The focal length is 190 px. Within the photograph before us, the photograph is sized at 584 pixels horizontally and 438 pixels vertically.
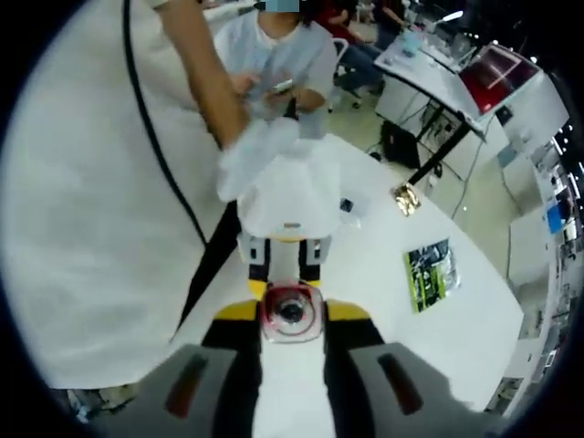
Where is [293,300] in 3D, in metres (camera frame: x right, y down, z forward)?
(0.000, 0.046, 0.098)

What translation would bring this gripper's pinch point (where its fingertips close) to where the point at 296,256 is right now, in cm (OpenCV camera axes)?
(-0.7, 0.5, 15.5)

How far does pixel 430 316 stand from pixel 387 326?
0.107 m

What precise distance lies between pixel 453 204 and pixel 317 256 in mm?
1758

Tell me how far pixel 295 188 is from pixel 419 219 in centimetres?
33.9

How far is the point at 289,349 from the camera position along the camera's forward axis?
23.2 centimetres

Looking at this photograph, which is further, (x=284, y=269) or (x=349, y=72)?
(x=349, y=72)

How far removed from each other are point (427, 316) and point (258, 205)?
369 millimetres

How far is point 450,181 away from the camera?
1349 mm

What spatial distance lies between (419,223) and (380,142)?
4.293ft

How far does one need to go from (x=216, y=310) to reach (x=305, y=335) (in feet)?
0.683

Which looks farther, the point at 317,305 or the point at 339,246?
the point at 339,246

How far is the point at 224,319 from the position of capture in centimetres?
7.9

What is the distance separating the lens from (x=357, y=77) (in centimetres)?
106.8

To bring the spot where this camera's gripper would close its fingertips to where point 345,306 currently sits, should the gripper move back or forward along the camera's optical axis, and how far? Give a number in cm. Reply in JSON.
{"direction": "back", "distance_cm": 3.0}

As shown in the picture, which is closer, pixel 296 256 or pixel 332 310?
pixel 332 310

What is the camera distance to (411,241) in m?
0.309

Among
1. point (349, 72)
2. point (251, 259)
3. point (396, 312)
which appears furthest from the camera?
point (349, 72)

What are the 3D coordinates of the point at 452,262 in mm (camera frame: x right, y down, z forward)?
(343, 98, 298)

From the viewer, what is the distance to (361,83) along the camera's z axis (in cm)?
110.9

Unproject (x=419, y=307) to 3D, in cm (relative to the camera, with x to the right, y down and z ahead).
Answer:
(22.8, 16.5, 26.2)

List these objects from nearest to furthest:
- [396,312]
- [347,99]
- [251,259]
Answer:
[251,259] < [396,312] < [347,99]

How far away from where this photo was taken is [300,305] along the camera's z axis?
0.097m

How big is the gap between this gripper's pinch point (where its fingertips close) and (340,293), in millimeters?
166

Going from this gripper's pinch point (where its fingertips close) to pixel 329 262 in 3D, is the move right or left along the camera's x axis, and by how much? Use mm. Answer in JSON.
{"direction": "right", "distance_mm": 45}

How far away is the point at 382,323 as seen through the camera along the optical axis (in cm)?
25.4

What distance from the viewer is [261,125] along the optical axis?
9.4 centimetres
